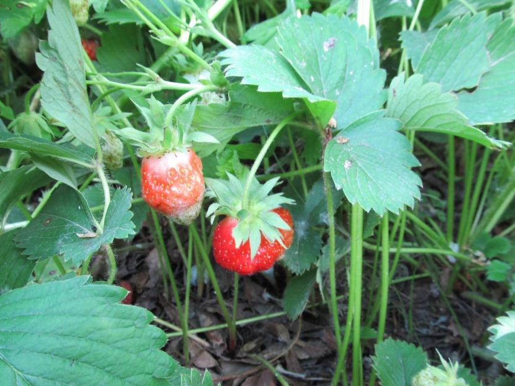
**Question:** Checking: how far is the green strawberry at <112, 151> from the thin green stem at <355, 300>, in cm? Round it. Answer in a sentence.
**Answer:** Going straight from the green strawberry at <112, 151> to the thin green stem at <355, 300> covers 12cm.

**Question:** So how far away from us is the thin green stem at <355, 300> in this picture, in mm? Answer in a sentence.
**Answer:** Looking through the camera, the thin green stem at <355, 300> is about 260mm away.

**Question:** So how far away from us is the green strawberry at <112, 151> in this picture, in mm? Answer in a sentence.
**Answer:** Seen from the camera, the green strawberry at <112, 151> lies at a depth of 253mm.

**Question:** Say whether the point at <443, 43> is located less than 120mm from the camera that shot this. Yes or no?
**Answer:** no

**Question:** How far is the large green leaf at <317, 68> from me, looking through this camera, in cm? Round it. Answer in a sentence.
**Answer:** Relative to the camera, the large green leaf at <317, 68> sits at a depth of 25cm.

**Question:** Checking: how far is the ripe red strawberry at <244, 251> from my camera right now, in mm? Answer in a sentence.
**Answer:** Relative to the camera, the ripe red strawberry at <244, 251> sits at a depth of 247mm.

